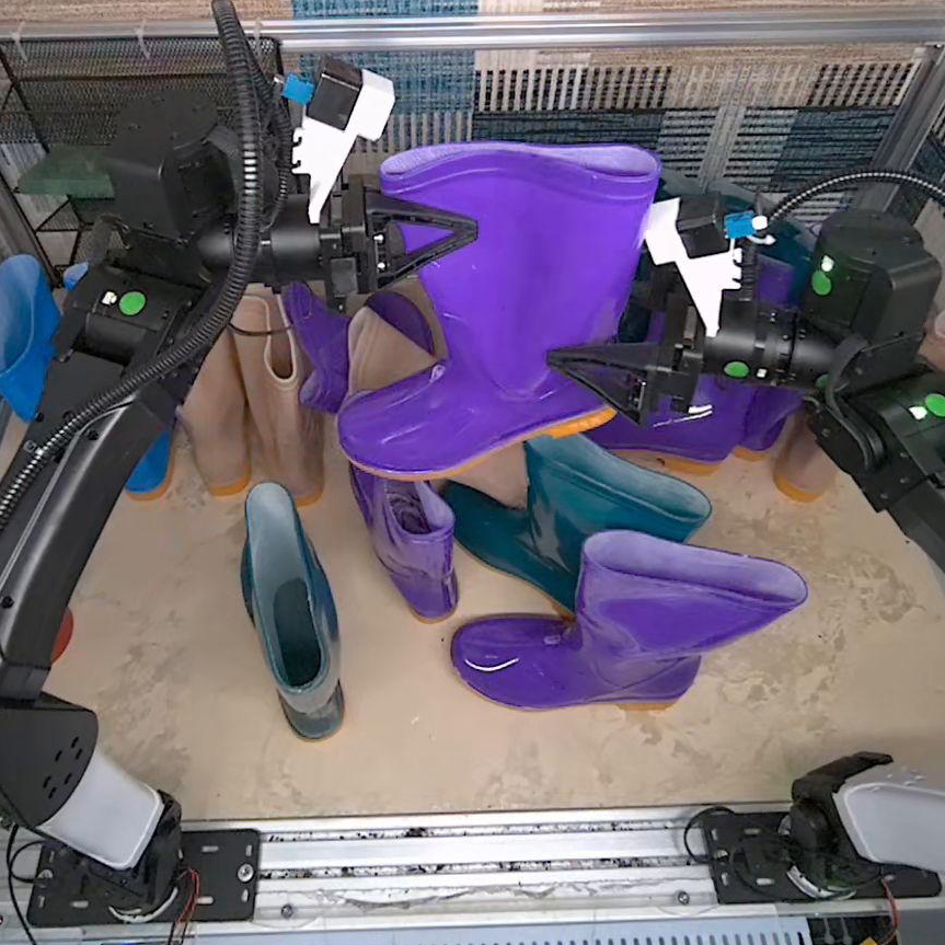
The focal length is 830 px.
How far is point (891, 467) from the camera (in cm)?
49.0
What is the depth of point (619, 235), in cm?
51.2
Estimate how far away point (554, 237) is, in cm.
51.1
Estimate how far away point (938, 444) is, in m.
0.479
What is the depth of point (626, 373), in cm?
54.7
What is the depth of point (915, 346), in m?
0.512
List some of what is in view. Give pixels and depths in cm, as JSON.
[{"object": "purple rain boot front", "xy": [675, 590], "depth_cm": 64.2}]
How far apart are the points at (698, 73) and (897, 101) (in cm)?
26.8
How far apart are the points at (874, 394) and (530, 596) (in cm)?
48.5
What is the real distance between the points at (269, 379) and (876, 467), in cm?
49.8
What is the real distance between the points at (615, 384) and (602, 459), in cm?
15.8
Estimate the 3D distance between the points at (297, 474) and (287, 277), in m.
0.438
